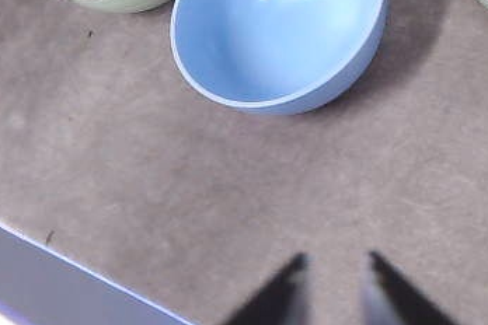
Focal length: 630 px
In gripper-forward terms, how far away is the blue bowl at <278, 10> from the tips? The blue bowl at <278, 10> lies ahead of the gripper tips, along the gripper axis, by 318 millimeters.
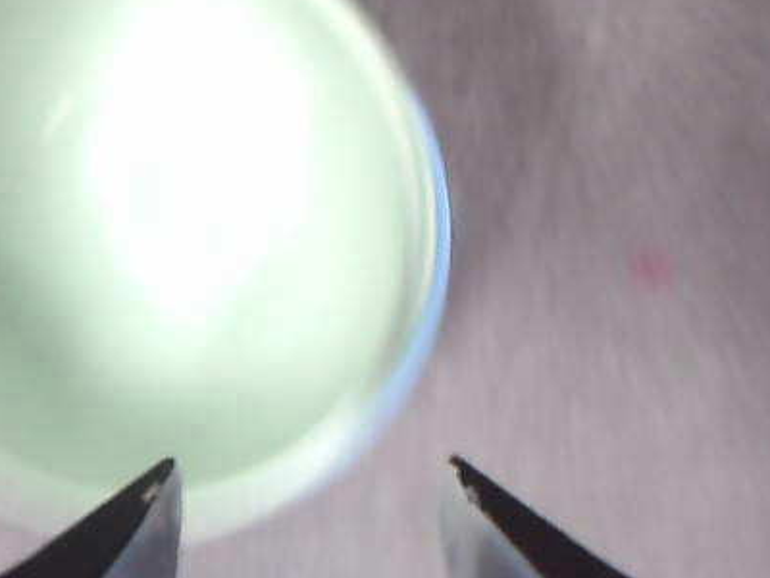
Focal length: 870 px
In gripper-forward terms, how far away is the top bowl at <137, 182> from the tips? The top bowl at <137, 182> lies ahead of the gripper tips, along the gripper axis, by 135 millimeters.
